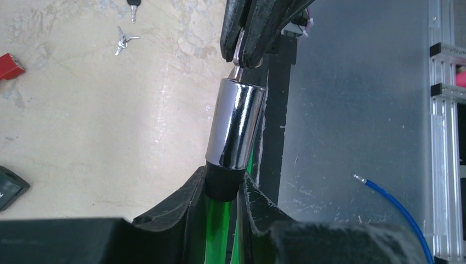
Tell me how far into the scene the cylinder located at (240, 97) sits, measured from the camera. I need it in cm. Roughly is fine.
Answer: Depth: 11 cm.
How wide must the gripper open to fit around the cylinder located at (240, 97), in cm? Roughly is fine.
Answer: 2 cm wide.
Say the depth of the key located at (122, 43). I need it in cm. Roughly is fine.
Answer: Its depth is about 45 cm.
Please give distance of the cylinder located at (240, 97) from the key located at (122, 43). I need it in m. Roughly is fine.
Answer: Somewhere around 0.44 m.
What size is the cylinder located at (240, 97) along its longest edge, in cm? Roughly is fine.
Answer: It's 4 cm long.
